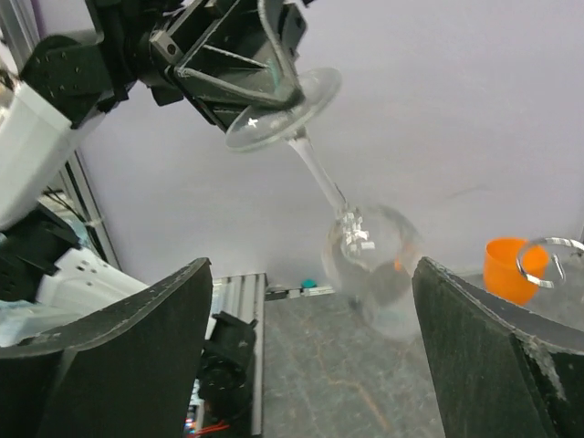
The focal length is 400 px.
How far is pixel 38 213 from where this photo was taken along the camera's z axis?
46.4cm

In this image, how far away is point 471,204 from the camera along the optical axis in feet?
2.580

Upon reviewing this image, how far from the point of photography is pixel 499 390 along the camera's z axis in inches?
3.03

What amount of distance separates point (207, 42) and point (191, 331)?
18.8cm

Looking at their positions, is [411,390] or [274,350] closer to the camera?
[411,390]

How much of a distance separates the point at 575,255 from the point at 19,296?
0.992 meters

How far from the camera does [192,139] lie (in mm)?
705

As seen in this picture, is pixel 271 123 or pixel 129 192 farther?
pixel 129 192

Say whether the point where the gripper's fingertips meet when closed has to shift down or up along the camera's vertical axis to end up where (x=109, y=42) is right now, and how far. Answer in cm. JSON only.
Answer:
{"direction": "up", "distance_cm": 15.6}

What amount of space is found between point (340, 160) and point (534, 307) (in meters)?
0.436

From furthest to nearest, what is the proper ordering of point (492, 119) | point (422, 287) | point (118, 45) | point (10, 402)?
point (492, 119) > point (118, 45) > point (422, 287) > point (10, 402)

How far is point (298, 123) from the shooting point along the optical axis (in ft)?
0.640

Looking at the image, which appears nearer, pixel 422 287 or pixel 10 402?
pixel 10 402

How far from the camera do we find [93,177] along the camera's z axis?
735mm

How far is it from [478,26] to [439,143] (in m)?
0.203

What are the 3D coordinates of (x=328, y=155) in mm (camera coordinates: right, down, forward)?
(69, -117, 728)

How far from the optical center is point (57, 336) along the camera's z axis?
0.080 m

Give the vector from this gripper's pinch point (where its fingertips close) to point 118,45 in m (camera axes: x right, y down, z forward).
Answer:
(-0.145, -0.155, 0.170)

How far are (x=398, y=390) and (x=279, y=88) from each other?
1.661 feet

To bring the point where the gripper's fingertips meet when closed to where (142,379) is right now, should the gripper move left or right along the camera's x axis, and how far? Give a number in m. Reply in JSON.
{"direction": "left", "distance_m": 0.041}

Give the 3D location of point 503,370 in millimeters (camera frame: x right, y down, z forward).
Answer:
(42, 30, 75)

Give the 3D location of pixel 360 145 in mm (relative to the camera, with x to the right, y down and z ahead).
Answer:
(128, -135, 720)

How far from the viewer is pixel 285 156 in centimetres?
72.7

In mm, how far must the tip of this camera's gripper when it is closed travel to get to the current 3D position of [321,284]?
733

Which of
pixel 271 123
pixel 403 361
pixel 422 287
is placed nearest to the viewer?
pixel 422 287

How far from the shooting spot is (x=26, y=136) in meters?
0.362

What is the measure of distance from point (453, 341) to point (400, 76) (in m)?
0.640
